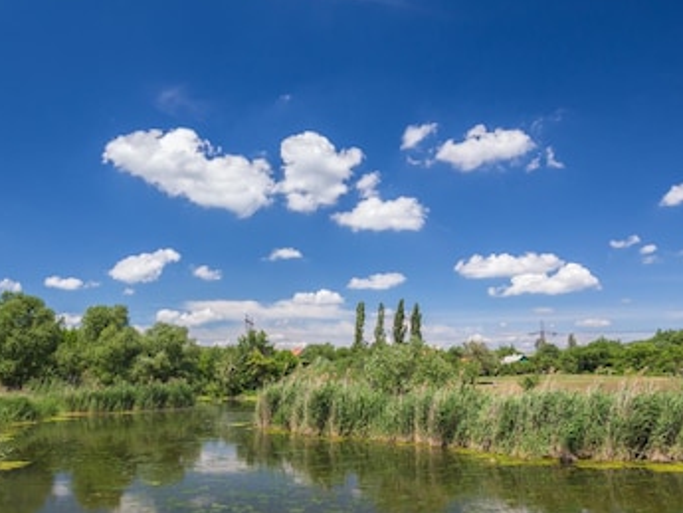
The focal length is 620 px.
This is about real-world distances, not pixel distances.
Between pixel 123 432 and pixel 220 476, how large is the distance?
13.5 m

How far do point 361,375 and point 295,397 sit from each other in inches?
148

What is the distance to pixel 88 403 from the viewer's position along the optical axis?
38.4m

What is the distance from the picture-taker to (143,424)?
104 ft

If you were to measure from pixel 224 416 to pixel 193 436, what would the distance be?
11.8 m

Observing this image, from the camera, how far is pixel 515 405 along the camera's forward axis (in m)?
19.3

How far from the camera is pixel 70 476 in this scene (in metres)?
15.1

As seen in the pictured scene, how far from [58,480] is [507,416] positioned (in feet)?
42.7

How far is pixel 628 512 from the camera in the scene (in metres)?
11.8

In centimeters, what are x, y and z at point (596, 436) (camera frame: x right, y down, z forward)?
(707, 511, 1774)

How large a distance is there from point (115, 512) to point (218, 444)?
1227 centimetres

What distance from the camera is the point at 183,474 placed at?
16013mm

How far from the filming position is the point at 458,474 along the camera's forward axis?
52.7ft

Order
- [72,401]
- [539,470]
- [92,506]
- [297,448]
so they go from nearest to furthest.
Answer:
[92,506]
[539,470]
[297,448]
[72,401]

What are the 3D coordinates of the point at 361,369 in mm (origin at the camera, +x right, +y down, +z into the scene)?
(977, 6205, 33420)

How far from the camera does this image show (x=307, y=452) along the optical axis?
2085cm

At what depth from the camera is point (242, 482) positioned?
15.0 metres

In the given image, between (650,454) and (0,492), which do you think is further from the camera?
(650,454)

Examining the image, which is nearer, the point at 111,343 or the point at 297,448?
the point at 297,448

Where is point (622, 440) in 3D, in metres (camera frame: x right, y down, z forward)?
(7.68, 5.15, 17.55)

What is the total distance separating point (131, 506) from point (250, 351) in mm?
58069

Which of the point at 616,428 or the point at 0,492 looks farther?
the point at 616,428

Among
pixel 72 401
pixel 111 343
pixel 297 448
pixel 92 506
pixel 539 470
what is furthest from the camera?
pixel 111 343
